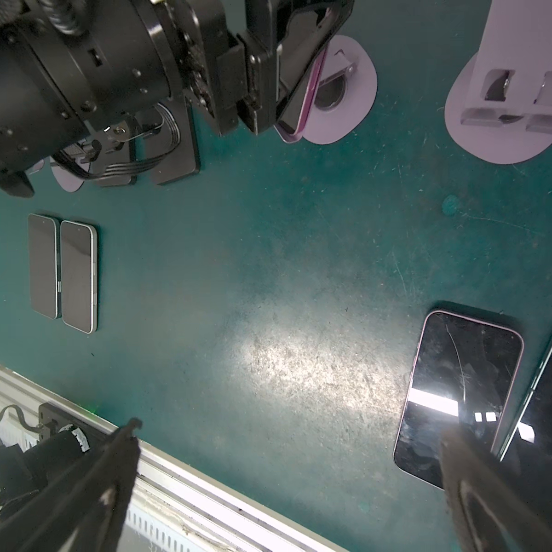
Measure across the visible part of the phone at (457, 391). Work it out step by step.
Actual size: about 14.6 cm
Endpoints: (432, 484), (478, 319)
Apparent size = sqrt((478 - 432)^2 + (484 - 319)^2) = 171 px
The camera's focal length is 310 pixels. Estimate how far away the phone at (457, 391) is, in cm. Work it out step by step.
Distance = focal length * actual size / apparent size = 310 * 14.6 / 171 = 26.5 cm
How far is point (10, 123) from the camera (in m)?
0.13
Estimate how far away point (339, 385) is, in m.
0.31
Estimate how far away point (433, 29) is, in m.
0.25
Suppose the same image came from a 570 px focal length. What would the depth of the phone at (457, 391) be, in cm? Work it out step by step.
Distance = focal length * actual size / apparent size = 570 * 14.6 / 171 = 48.7 cm
